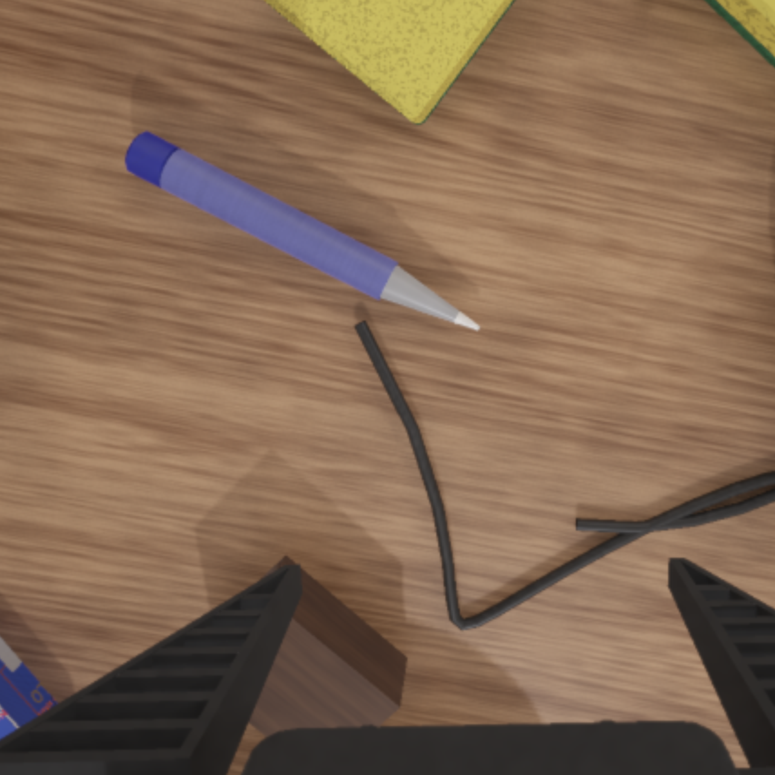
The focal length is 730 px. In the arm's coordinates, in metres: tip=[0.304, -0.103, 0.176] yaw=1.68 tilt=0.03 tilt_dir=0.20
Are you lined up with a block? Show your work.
Block: pixel (328, 669)
Going straight down, the gripper lands at: (482, 447)
Error right in the picture ~ -0.055 m
Error up in the picture ~ -0.070 m
Picture right, in the arm's axes = (cos(yaw), sin(yaw)) = (cos(1.68), sin(1.68)) = (-0.109, 0.994)
Picture up, in the arm's axes = (-sin(yaw), cos(yaw)) = (-0.994, -0.109)
Move = error right * picture right + error up * picture up = -0.055 * (-0.109, 0.994) + (-0.070) * (-0.994, -0.109) = (0.076, -0.047) m
Goal = tip + move = (0.304, -0.103) + (0.076, -0.047) = (0.380, -0.150) m
Distance to move = sqrt(0.076**2 + (-0.047)**2) = 0.089 m
Lined up (within 0.02 m)? 0.089 >= 0.02, so no
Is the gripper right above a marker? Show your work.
Marker: pixel (281, 225)
Going straight down, the gripper lands at: (482, 447)
Error right in the picture ~ -0.063 m
Error up in the picture ~ 0.081 m
Picture right, in the arm's axes = (cos(yaw), sin(yaw)) = (cos(1.68), sin(1.68)) = (-0.109, 0.994)
Picture up, in the arm's axes = (-sin(yaw), cos(yaw)) = (-0.994, -0.109)
Move = error right * picture right + error up * picture up = -0.063 * (-0.109, 0.994) + 0.081 * (-0.994, -0.109) = (-0.074, -0.071) m
Goal = tip + move = (0.304, -0.103) + (-0.074, -0.071) = (0.230, -0.174) m
Distance to move = sqrt((-0.074)**2 + (-0.071)**2) = 0.103 m
Lined up (within 0.02 m)? 0.103 >= 0.02, so no
